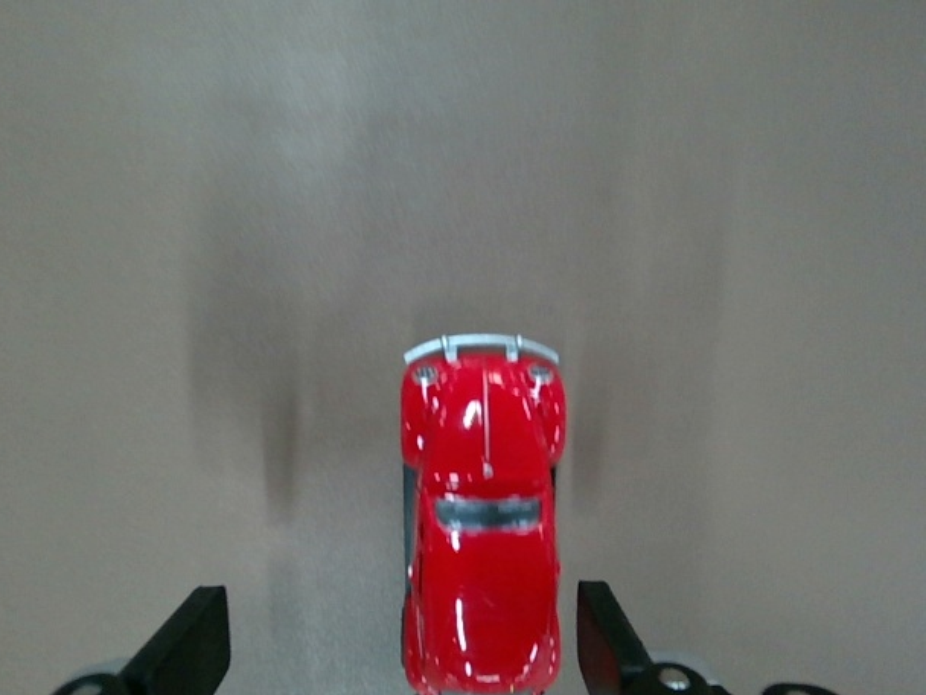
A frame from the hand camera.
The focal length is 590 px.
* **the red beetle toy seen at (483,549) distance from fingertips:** 3 centimeters
